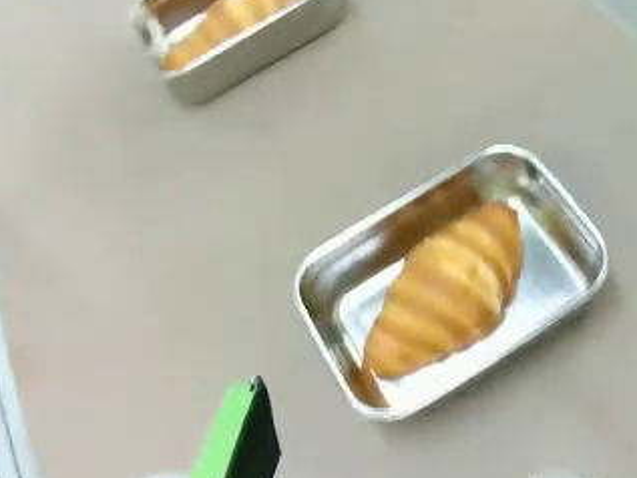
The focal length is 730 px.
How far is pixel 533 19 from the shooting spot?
1.886 ft

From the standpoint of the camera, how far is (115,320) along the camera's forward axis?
579mm

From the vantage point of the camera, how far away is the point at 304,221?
56.1 cm

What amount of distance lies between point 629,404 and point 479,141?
0.229 m

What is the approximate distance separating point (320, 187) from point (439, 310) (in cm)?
16.1

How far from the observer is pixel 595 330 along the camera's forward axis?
45.3 centimetres

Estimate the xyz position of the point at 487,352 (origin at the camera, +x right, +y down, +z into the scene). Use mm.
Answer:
(111, 77, 472)

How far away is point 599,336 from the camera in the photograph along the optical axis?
0.451 m

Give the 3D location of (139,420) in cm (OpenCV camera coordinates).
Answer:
(-13.8, 13.9, 53.3)

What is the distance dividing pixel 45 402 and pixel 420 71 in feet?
1.371

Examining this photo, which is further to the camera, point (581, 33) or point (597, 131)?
point (581, 33)

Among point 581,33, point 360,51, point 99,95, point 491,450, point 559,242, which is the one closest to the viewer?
point 491,450

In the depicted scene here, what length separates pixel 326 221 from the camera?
0.555 meters

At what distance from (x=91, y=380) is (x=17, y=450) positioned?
24.1cm

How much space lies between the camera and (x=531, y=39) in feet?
1.857

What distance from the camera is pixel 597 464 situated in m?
0.417

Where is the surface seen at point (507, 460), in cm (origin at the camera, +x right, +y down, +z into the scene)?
(11.6, 14.3, 43.7)

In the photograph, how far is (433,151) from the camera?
0.551 meters

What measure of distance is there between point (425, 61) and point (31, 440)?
1.501ft

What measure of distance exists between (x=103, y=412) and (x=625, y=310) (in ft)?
1.294

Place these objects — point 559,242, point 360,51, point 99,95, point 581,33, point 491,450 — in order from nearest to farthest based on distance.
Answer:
point 491,450, point 559,242, point 581,33, point 360,51, point 99,95

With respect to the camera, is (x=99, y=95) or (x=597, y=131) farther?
(x=99, y=95)

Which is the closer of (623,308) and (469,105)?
(623,308)
